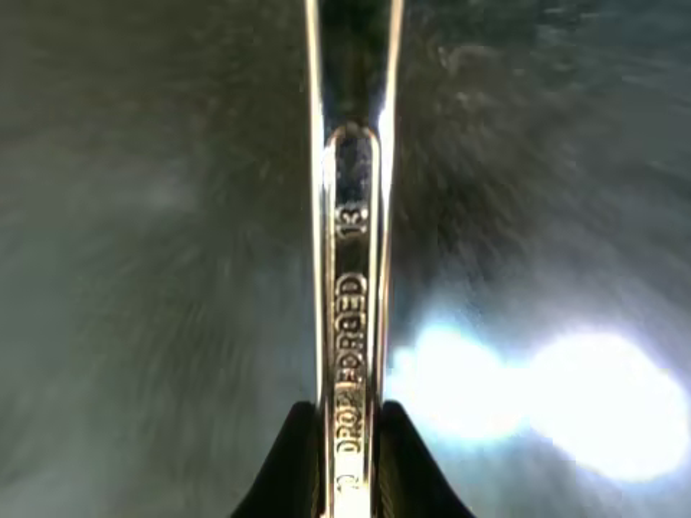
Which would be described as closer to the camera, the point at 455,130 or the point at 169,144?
the point at 455,130

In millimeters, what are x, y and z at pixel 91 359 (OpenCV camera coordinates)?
(-137, 54, 247)

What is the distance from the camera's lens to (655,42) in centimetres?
17.4

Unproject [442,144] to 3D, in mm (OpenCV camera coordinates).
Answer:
(40, -48, 195)

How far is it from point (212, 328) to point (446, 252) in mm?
118

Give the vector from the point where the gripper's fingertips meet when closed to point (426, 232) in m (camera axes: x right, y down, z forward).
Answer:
(0.036, -0.047, 0.104)

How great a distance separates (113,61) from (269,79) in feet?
0.274

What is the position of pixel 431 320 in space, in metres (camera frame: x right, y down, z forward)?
(0.037, 0.027, 0.204)

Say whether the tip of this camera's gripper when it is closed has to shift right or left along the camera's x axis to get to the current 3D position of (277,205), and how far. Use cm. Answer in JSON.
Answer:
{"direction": "left", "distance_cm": 3.0}

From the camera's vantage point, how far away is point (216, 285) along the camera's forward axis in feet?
0.738

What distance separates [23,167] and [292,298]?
16.5 centimetres

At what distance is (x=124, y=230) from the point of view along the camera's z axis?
23.4cm

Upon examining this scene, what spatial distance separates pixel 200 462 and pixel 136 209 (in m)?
0.134

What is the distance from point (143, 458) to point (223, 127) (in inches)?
7.03

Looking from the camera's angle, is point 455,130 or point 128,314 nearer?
point 455,130

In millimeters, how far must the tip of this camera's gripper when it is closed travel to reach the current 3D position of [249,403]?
143

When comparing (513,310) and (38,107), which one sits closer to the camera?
(513,310)

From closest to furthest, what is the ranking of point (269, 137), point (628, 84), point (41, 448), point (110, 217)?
point (628, 84), point (269, 137), point (110, 217), point (41, 448)

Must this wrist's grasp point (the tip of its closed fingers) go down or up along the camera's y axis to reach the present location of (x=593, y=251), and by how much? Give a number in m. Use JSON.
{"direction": "up", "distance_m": 0.039}

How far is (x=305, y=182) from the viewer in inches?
8.28

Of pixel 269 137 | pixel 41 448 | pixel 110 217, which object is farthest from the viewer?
pixel 41 448

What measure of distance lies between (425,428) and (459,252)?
0.080m

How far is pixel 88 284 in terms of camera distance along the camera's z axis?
24.3cm

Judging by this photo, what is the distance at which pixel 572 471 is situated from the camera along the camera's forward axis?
197mm

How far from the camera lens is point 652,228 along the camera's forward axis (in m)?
0.181

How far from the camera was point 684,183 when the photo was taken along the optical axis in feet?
0.582

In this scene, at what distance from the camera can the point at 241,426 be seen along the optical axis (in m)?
0.230
